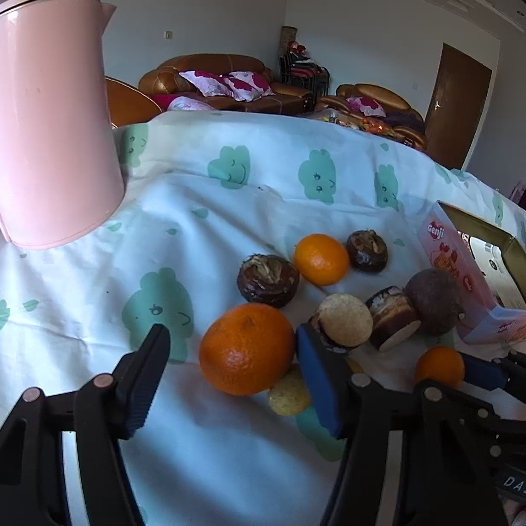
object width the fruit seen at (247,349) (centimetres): 4.5
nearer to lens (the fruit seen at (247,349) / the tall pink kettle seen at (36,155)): fruit
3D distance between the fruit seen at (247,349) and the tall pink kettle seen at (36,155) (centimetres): 19.2
